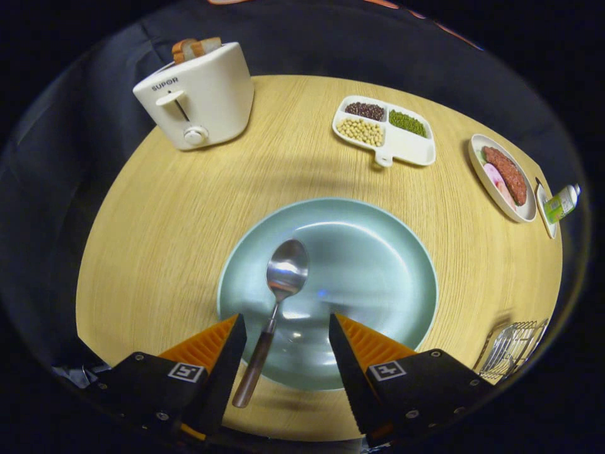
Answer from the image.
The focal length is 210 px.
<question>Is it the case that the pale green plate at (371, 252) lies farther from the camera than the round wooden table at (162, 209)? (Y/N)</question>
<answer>N.</answer>
